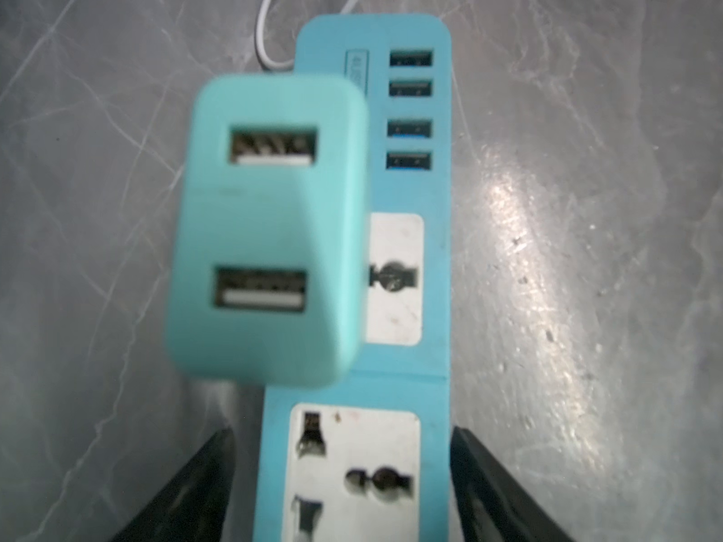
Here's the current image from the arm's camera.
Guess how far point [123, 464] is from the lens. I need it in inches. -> Around 4.2 in
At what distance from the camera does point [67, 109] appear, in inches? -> Around 5.2 in
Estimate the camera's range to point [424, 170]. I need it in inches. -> Around 3.3 in
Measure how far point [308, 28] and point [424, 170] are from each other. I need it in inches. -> Around 2.2 in
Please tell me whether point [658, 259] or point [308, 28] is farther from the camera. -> Point [658, 259]
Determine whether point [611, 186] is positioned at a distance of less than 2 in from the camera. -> No
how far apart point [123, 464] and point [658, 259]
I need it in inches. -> Around 8.1 in
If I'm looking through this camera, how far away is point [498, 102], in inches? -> Around 4.9 in
